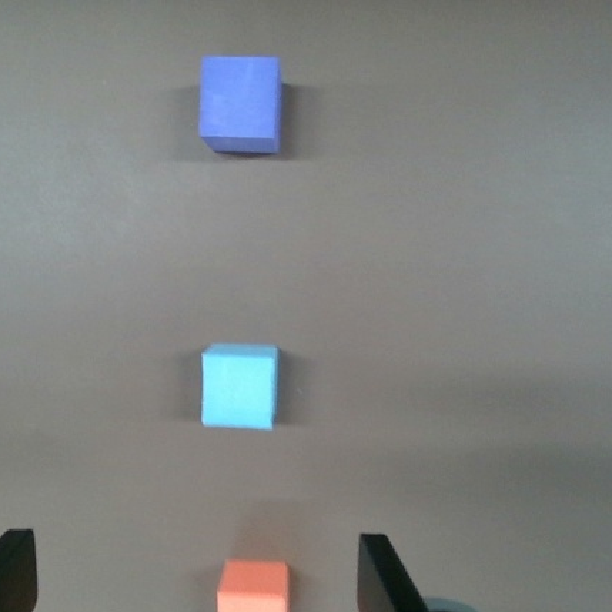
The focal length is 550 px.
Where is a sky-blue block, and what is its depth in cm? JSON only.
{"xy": [240, 371], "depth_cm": 45.3}
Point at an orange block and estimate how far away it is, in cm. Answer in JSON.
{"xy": [253, 592], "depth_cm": 50.1}
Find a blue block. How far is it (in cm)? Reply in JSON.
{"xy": [240, 86], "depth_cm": 42.0}
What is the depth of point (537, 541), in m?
0.511
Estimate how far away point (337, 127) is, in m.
0.476
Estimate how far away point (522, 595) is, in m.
0.521
